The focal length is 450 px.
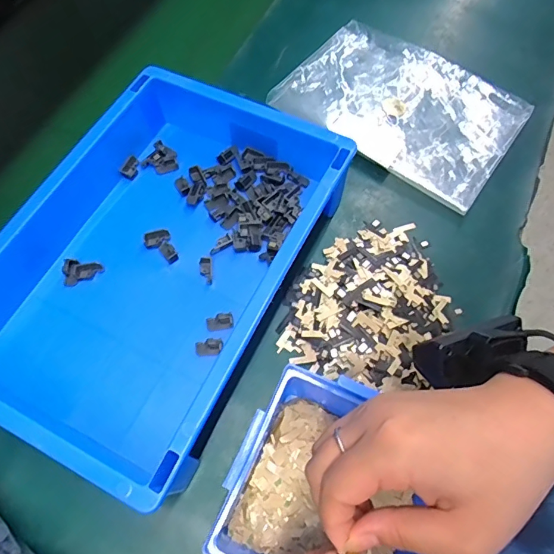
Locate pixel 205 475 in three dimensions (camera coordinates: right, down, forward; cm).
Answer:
(-5.3, 14.6, 33.0)

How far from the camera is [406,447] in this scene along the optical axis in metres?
0.19

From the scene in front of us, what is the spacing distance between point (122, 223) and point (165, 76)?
0.458 feet

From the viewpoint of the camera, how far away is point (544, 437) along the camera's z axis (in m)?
0.20

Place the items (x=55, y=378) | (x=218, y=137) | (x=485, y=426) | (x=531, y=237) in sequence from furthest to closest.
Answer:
(x=531, y=237) > (x=218, y=137) > (x=55, y=378) > (x=485, y=426)

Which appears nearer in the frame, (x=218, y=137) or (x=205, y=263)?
(x=205, y=263)

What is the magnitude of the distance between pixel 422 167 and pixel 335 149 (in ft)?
0.38

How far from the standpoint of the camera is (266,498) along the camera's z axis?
0.31m

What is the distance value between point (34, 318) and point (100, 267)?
6.6 centimetres

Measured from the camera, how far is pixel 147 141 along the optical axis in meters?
0.44

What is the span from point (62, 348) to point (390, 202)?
317 millimetres

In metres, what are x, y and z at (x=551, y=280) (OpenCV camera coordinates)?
(0.775, 0.009, 1.263)

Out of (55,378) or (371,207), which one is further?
(371,207)

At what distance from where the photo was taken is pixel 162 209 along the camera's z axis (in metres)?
0.41

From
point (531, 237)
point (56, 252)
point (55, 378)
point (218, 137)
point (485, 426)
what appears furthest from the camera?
point (531, 237)

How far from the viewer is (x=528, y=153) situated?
457 millimetres

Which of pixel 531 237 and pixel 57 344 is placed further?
pixel 531 237

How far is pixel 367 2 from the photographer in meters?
0.54

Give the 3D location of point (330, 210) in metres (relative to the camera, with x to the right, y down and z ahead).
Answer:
(0.050, -0.062, 0.415)

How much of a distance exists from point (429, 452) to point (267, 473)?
6.24 inches

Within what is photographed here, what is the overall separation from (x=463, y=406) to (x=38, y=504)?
0.974ft

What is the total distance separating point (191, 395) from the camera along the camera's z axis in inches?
13.28

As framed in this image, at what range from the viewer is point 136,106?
0.40m
